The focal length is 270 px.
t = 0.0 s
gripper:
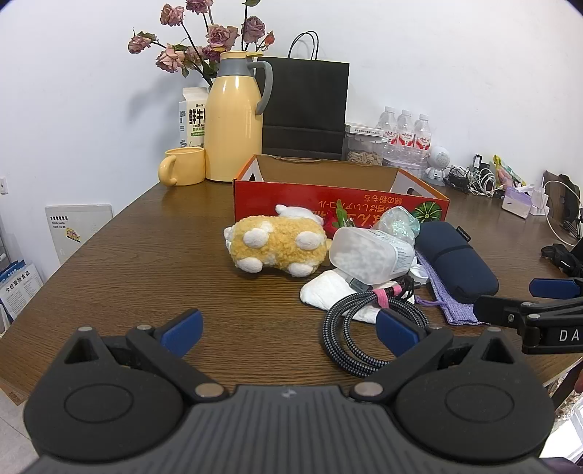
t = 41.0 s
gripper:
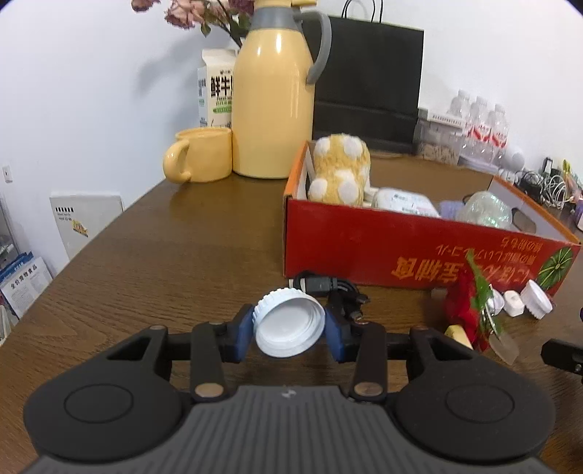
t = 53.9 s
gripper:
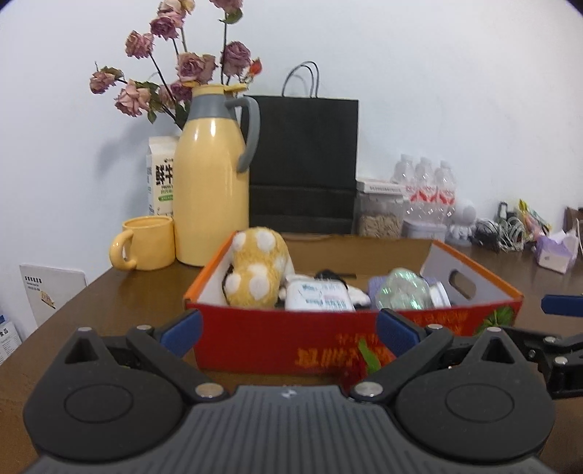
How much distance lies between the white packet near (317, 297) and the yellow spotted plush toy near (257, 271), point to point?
Approximately 69mm.
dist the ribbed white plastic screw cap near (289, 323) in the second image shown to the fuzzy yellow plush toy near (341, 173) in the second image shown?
161mm
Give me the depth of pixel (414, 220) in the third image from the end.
Its depth is about 317mm.
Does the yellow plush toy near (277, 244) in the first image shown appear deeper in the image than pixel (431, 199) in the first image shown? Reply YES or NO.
NO
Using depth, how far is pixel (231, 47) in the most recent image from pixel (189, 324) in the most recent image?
511mm or so.
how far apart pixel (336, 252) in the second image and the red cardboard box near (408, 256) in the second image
I'd say 57mm.
